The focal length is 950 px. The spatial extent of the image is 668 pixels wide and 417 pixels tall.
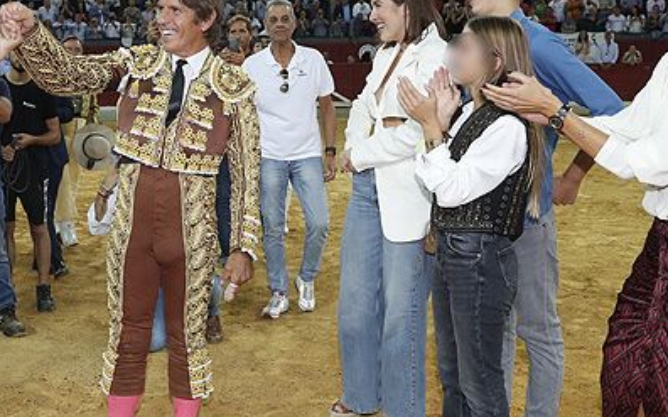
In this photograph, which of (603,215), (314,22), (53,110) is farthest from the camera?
(314,22)

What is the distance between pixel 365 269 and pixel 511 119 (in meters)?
1.33

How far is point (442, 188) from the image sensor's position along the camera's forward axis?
328cm

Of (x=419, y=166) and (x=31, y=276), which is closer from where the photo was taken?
(x=419, y=166)

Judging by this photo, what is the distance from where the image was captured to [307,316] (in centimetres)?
624

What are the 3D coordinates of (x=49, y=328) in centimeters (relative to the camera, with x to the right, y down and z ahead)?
(-181, 76, 594)

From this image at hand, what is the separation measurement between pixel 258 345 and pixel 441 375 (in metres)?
2.20

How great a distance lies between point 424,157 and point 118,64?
1.25 meters

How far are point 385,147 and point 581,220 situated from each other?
5.58 m

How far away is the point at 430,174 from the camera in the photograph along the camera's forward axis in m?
3.29

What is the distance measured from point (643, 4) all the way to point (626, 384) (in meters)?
18.7

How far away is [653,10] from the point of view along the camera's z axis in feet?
64.3

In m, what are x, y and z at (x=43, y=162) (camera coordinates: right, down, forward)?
(-1.98, -0.31, 6.33)

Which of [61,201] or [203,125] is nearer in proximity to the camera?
[203,125]

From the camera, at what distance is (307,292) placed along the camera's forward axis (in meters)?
6.35

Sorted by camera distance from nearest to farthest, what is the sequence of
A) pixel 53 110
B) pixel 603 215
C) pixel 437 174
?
1. pixel 437 174
2. pixel 53 110
3. pixel 603 215

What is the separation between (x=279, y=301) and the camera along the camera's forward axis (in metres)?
6.22

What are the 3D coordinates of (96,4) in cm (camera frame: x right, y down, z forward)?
(-513, -442, 2008)

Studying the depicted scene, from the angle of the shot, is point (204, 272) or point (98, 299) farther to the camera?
point (98, 299)

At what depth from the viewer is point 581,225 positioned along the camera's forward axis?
8968mm

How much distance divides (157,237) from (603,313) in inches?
143

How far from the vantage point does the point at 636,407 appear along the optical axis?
3172 millimetres

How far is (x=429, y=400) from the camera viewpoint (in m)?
4.90
